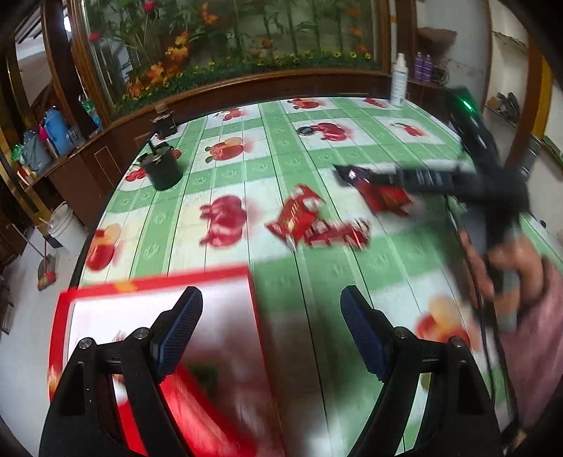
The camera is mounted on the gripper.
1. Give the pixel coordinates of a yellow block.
Yellow block not visible
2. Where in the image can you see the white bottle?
column 399, row 79
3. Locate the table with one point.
column 352, row 158
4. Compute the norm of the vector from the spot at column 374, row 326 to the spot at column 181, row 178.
35.0 centimetres
